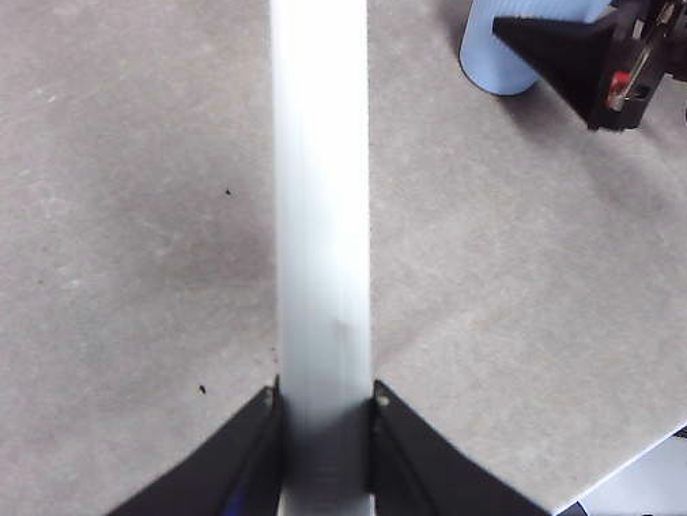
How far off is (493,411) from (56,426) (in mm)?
237

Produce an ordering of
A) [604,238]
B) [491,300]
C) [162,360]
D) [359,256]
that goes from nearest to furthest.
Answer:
1. [359,256]
2. [162,360]
3. [491,300]
4. [604,238]

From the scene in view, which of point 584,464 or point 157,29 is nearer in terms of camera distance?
point 584,464

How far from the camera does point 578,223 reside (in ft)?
1.318

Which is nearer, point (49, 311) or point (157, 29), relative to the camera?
point (49, 311)

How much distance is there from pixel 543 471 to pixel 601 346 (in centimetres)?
8.4

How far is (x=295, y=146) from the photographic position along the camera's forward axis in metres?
0.114

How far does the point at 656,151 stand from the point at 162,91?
33.2 cm

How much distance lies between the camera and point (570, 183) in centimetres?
41.2

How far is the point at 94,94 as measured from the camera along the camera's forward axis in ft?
1.293

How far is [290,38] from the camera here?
0.114 meters

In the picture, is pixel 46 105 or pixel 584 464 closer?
pixel 584 464

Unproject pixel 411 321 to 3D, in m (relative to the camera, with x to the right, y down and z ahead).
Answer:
(0.040, 0.038, 0.364)

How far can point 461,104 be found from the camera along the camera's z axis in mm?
425

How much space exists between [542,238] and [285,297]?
31.1 cm

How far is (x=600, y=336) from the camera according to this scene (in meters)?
0.375

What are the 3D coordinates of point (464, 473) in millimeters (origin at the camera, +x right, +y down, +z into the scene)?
(18, 32, 90)

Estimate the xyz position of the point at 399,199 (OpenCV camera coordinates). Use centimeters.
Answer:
(3.5, -3.7, 39.2)

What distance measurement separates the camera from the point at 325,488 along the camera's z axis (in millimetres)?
114

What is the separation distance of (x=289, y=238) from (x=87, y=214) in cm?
28.7

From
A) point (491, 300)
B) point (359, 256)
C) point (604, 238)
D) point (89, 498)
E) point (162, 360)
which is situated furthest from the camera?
point (604, 238)

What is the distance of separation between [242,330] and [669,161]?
0.307m

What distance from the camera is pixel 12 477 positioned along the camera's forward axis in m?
0.308
